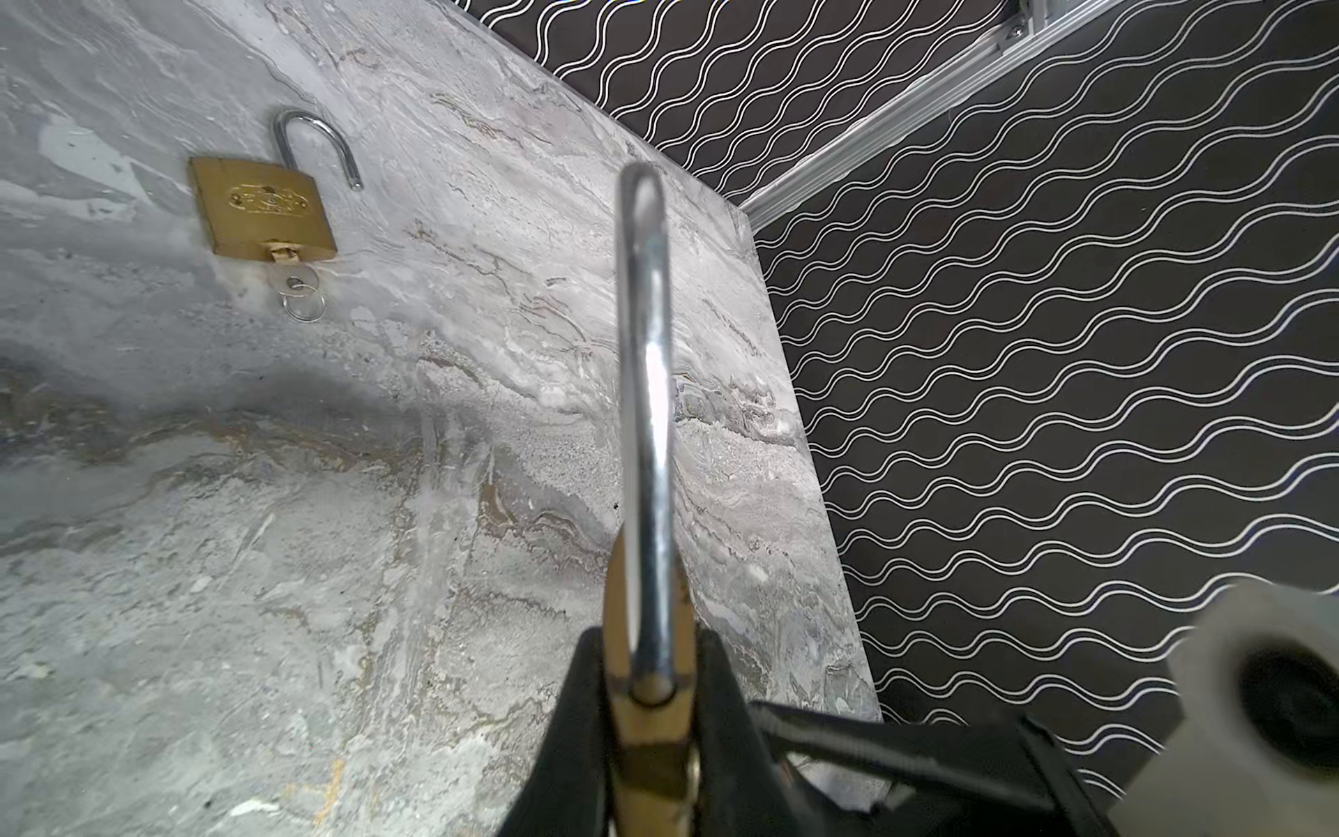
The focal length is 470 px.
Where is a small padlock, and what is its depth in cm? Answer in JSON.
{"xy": [262, 207], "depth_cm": 21.6}
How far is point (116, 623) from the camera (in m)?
0.161
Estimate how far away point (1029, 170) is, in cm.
55.4
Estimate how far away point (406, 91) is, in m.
0.318
